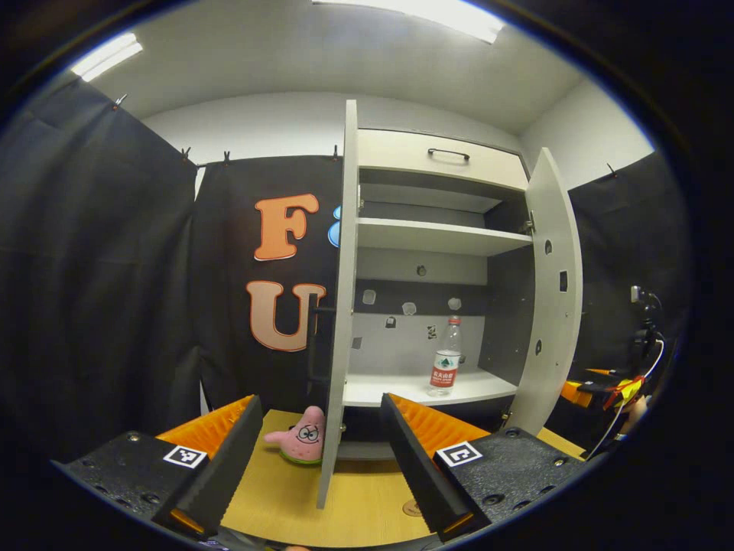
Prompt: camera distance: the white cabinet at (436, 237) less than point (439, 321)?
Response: Yes.

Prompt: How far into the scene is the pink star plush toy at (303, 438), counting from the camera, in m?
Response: 0.508 metres.

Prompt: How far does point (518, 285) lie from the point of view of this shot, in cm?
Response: 62.6 centimetres.

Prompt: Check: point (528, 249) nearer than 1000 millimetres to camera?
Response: Yes.

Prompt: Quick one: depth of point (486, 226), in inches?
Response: 32.0 inches.

